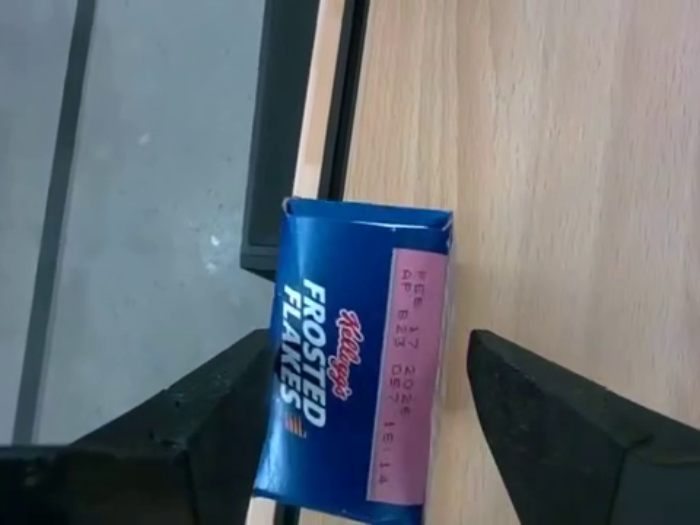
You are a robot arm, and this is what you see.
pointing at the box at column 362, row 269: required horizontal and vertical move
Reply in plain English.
Roughly 0.003 m left and 0.020 m up.
